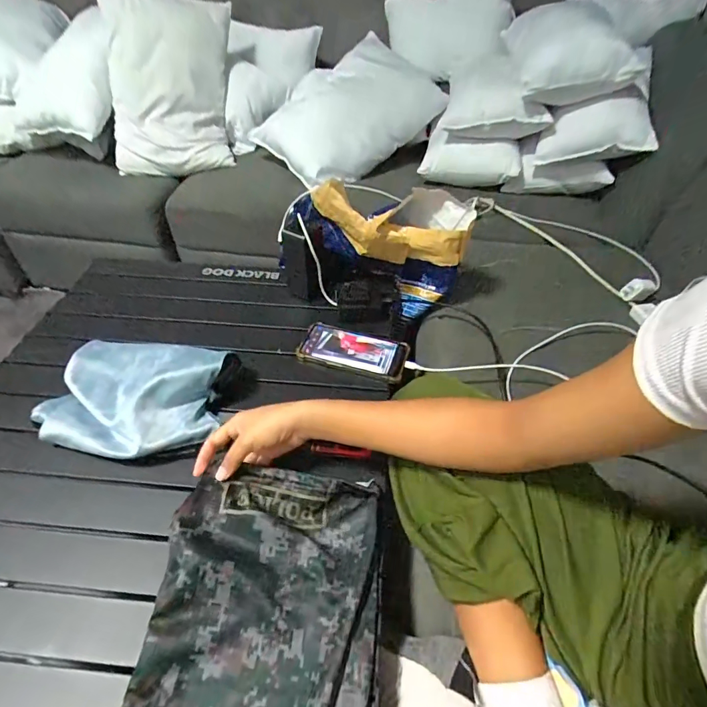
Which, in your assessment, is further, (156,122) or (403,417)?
(156,122)

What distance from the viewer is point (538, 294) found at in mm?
875

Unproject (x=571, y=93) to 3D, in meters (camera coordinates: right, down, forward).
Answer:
(0.463, -0.554, 0.893)

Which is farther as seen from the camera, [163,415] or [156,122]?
[156,122]

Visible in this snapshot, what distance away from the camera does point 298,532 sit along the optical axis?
0.46m

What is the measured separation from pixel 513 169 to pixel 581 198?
18.5cm

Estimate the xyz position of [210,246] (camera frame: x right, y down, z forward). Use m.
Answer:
(-0.392, -0.293, 1.147)

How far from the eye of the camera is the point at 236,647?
15.51 inches

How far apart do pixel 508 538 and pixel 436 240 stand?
47.3cm

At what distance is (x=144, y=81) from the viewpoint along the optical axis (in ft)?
3.66

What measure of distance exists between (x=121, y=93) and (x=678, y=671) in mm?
1521

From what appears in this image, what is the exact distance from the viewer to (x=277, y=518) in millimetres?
461

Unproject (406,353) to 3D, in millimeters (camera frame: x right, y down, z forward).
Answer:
(82, 1, 649)

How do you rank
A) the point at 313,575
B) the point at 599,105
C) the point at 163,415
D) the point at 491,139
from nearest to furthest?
the point at 313,575
the point at 163,415
the point at 599,105
the point at 491,139

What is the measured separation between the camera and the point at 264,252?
1.16 m

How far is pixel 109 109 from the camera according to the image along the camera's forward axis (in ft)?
3.75

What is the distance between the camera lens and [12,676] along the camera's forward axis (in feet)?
1.24

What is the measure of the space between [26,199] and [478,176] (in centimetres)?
130.2

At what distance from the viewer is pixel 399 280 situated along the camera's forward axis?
78.0 cm

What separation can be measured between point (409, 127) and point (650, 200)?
79.6 cm

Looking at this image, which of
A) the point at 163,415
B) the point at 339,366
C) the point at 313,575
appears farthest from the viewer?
the point at 339,366

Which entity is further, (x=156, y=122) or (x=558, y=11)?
(x=156, y=122)

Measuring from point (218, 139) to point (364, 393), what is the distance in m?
1.00
